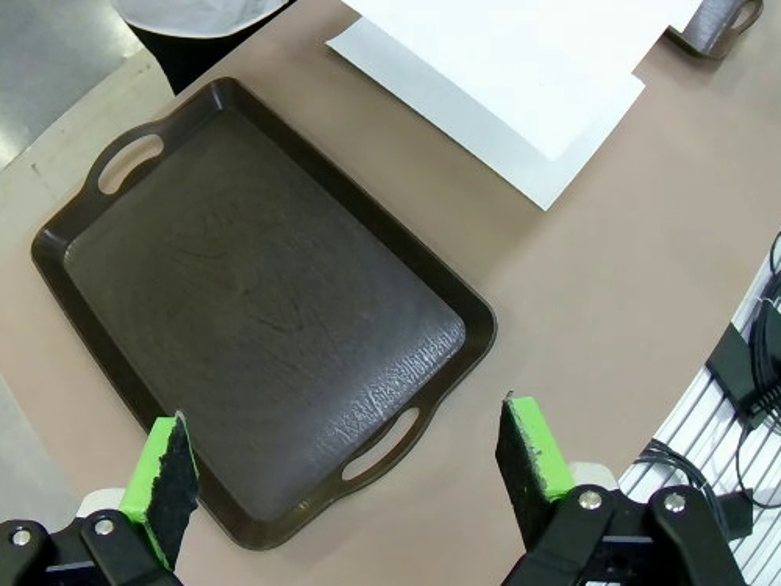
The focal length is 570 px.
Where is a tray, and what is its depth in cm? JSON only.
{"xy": [242, 291], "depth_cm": 52.0}
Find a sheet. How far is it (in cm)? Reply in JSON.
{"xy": [527, 5], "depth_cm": 38.2}
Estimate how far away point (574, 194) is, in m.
0.511
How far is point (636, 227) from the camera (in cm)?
49.1
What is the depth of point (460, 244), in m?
0.511
